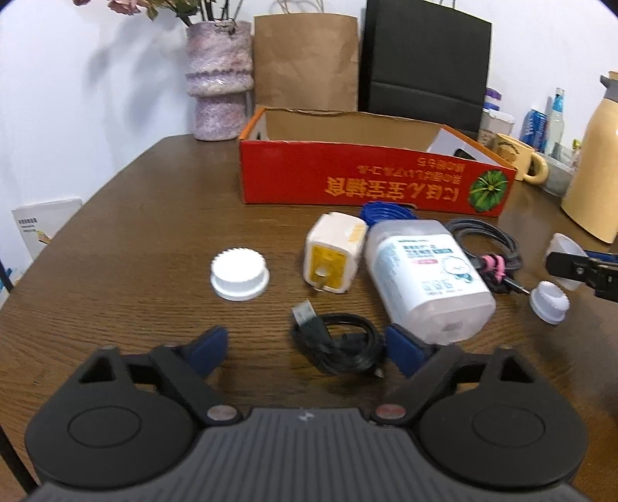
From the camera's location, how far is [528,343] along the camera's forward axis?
0.162 meters

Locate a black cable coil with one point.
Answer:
[340,348]

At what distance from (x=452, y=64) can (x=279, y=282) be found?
21.17 inches

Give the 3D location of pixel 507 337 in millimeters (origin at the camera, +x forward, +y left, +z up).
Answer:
(169, -147, -58)

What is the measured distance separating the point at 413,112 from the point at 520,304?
1.416 ft

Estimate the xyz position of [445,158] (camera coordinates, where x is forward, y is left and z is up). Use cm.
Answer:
(26.7, -14.6, 10.5)

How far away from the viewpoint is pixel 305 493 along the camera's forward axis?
3.6 cm

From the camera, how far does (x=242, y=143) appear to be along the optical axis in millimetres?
255

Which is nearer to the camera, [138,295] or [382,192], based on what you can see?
[138,295]

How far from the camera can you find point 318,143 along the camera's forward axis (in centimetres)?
25.7

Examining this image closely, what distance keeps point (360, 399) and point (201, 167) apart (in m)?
0.375

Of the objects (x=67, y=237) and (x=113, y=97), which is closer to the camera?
(x=67, y=237)

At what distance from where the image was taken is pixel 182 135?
0.561m

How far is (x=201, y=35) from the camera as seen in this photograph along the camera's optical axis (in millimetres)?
364

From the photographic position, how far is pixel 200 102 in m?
0.463

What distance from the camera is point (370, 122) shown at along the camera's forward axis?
0.453m

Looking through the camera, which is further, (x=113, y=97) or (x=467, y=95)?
(x=113, y=97)

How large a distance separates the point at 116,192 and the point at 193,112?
331 millimetres
